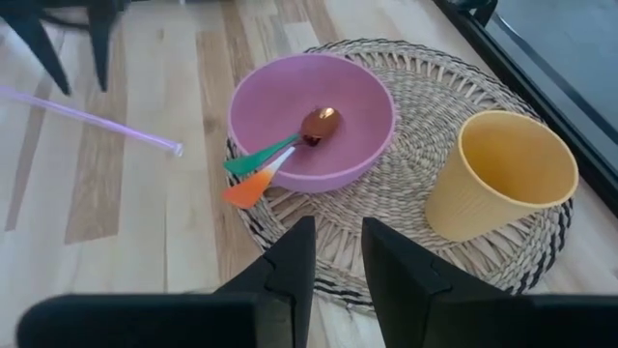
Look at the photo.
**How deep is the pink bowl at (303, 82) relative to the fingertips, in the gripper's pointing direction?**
Approx. 0.253 meters.

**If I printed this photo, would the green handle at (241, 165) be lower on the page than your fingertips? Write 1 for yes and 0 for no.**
0.

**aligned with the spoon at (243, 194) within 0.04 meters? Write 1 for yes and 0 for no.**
0

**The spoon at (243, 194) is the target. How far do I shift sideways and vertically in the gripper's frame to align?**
The alignment correction needed for the spoon at (243, 194) in gripper coordinates is 0.054 meters left and 0.028 meters down.

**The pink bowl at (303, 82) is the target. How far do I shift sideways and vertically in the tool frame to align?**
The in-plane displacement from the gripper axis to the pink bowl at (303, 82) amounts to 0.018 meters left and 0.029 meters up.

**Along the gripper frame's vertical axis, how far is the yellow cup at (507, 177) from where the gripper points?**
For the arm to point straight at the yellow cup at (507, 177), its up/down shift in the gripper's own frame is 0.039 meters down.

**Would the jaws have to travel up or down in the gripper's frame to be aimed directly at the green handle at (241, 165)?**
In the end effector's frame, pointing straight at the green handle at (241, 165) requires the gripper to move down.

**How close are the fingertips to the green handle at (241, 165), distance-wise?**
It measures 0.147 meters.

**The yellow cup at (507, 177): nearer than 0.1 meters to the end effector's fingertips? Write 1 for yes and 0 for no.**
0

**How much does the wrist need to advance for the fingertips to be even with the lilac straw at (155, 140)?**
0.249 meters forward.

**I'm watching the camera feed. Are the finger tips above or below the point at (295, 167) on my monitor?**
In the image, the finger tips are below the point at (295, 167).

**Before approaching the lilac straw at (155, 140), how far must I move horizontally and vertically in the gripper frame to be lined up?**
The alignment correction needed for the lilac straw at (155, 140) in the gripper's frame is 0.186 meters left and 0.033 meters down.

